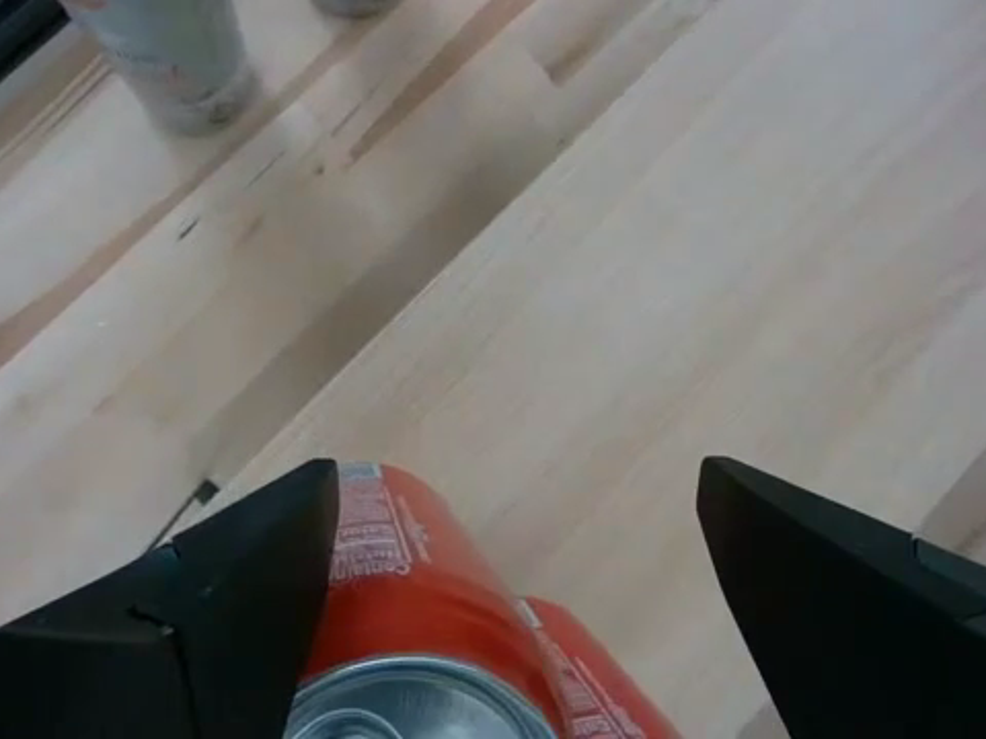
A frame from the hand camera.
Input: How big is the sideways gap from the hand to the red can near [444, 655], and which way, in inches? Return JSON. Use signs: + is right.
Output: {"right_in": -0.5}
